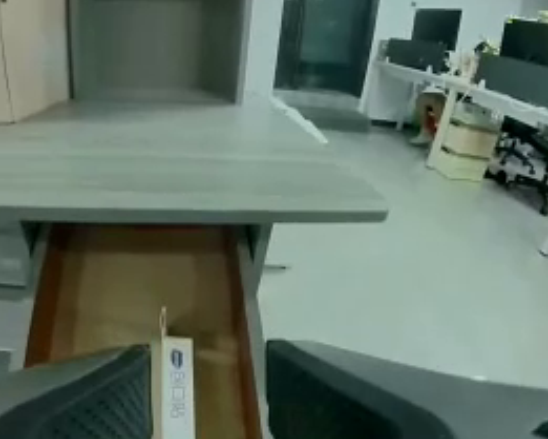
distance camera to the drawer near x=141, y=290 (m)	0.30
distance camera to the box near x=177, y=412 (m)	0.18
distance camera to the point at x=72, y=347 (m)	0.24
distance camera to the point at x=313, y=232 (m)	1.60
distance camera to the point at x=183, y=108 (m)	0.42
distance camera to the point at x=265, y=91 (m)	0.62
